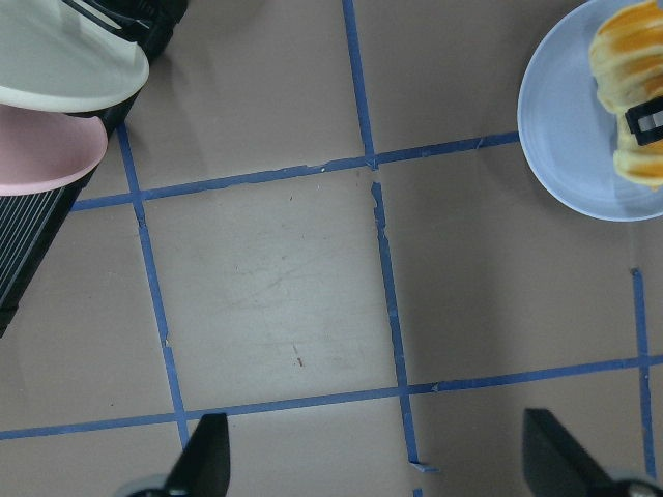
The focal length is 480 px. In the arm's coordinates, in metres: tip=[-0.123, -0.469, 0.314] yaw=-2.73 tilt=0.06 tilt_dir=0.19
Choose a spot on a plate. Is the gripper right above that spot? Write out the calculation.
Plate: pixel (567, 129)
Spot straight below the gripper: (367, 275)
Error right in the picture ~ 0.187 m
Error up in the picture ~ 0.136 m
Picture right, in the arm's axes = (cos(yaw), sin(yaw)) = (cos(-2.73), sin(-2.73)) = (-0.916, -0.400)
Picture up, in the arm's axes = (-sin(yaw), cos(yaw)) = (0.400, -0.916)
Move = error right * picture right + error up * picture up = 0.187 * (-0.916, -0.400) + 0.136 * (0.400, -0.916) = (-0.117, -0.199) m
Goal = tip + move = (-0.123, -0.469) + (-0.117, -0.199) = (-0.240, -0.668) m
Distance to move = sqrt((-0.117)**2 + (-0.199)**2) = 0.231 m
Lined up (within 0.02 m)? 0.231 >= 0.02, so no
